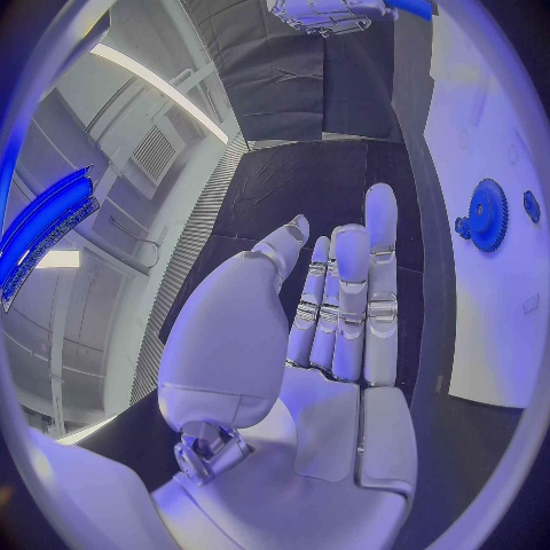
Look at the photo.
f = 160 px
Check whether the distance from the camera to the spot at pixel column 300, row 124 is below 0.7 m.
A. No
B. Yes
A.
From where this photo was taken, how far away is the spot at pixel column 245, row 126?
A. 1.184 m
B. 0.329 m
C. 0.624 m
A.
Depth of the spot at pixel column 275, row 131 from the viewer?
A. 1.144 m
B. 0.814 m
A.
